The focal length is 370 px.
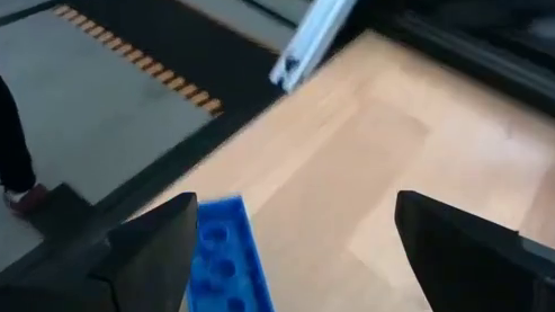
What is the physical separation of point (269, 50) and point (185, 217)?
4.270ft

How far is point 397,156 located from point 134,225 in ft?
0.593

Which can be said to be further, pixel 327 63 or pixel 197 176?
pixel 327 63

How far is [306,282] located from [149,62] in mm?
1215

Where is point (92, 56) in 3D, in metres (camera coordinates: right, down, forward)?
(-0.645, -0.345, 1.228)

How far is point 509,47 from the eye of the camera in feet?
0.951

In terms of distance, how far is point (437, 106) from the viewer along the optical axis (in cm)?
25.9

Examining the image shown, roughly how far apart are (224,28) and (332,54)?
1.241 metres

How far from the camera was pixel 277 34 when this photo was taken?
1.409 meters

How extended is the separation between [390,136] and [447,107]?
0.058m

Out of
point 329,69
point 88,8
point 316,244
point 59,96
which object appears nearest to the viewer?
point 316,244

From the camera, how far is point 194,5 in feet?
4.938

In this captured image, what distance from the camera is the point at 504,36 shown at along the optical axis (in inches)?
11.48

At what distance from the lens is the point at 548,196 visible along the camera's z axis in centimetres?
22.0

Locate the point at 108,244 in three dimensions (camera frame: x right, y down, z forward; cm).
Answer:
(-3.2, 1.7, 6.8)

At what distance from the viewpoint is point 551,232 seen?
8.03 inches

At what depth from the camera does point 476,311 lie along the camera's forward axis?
75 millimetres

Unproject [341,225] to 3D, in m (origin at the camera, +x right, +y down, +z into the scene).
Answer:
(0.033, 0.036, 0.190)

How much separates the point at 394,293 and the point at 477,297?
0.344ft

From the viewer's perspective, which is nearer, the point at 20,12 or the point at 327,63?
the point at 327,63

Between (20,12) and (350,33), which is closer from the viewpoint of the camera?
(350,33)

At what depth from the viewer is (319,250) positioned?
7.09 inches

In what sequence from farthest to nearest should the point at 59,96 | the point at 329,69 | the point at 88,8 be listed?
the point at 88,8, the point at 59,96, the point at 329,69
